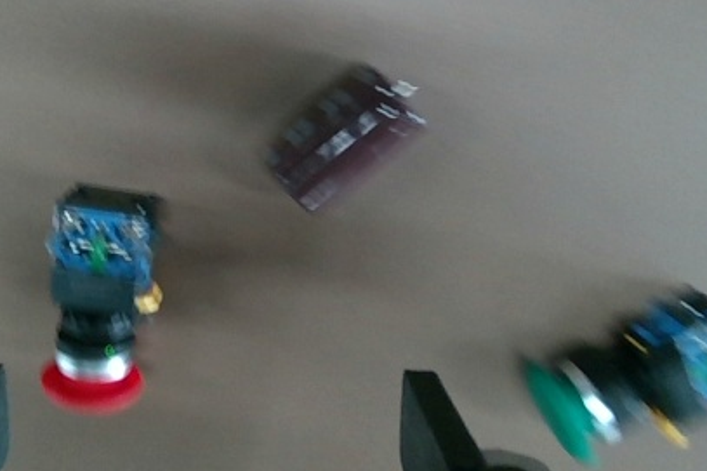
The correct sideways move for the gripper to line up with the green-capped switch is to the right.
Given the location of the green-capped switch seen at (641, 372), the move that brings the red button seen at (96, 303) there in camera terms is 20.5 cm right, 3.0 cm down and 1.2 cm forward.
